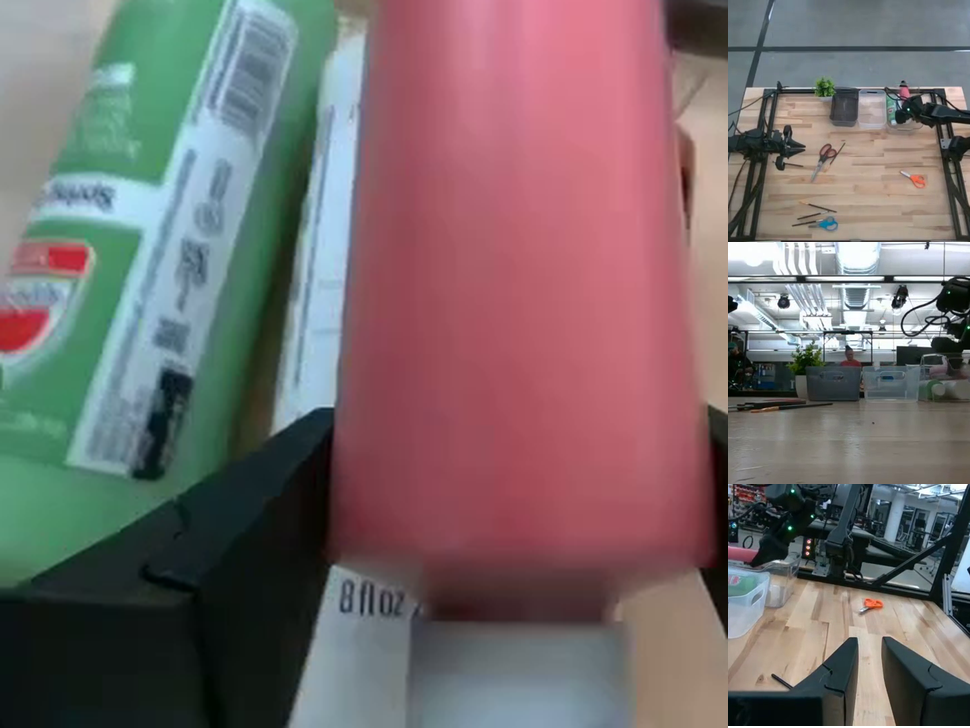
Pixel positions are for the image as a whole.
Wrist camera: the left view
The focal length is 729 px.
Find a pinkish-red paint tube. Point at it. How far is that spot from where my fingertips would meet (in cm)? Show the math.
Where the fingertips would meet: at (525, 446), depth: about 10.9 cm
Pinkish-red paint tube: at (521, 239), depth: about 8.4 cm
Ahead = object depth - fingertip depth = 8.4 - 10.9 = -2.5 cm
Right of the fingertips: about -0.3 cm
Down from the fingertips: about -2.8 cm
Total distance = sqrt(ahead^2 + right^2 + down^2) = sqrt((-2.5)^2 + (-0.3)^2 + (-2.8)^2) = 3.8 cm
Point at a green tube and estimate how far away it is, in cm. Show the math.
Pixel: (114, 283)
Edge pixels: (29, 223), (263, 309)
Size in the image = sqrt((263 - 29)^2 + (309 - 223)^2) = 249 px
Real size: about 4.8 cm
Depth = focal length * real size / size in the image = 729 * 4.8 / 249 = 14.1 cm
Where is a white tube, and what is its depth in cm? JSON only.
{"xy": [330, 195], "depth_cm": 14.2}
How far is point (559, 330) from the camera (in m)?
0.081
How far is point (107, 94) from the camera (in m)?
0.148
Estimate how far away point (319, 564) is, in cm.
9.1
